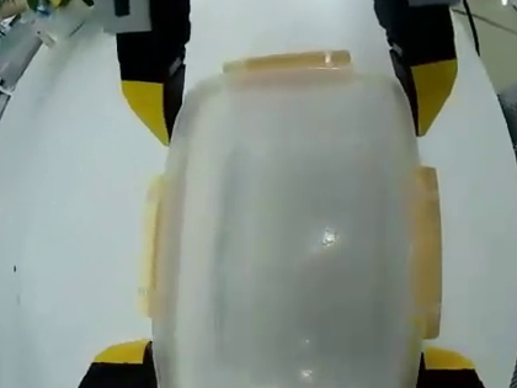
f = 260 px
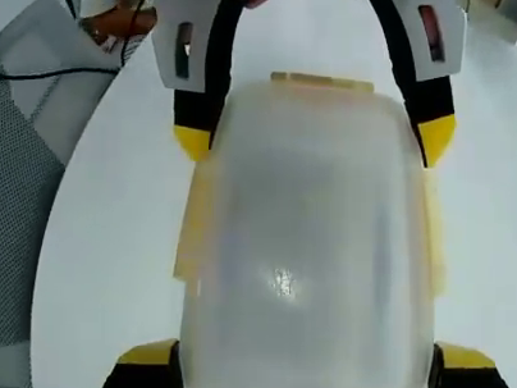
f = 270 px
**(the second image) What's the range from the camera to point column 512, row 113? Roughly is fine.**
23 cm.

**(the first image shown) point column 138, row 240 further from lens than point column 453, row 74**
Yes.

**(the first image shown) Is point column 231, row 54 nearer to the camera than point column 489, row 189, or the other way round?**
Point column 489, row 189.

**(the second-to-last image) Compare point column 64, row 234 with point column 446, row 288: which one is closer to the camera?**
Point column 446, row 288.

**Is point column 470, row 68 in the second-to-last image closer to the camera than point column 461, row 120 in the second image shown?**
Yes.

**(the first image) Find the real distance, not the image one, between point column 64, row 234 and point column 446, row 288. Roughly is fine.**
36 cm.

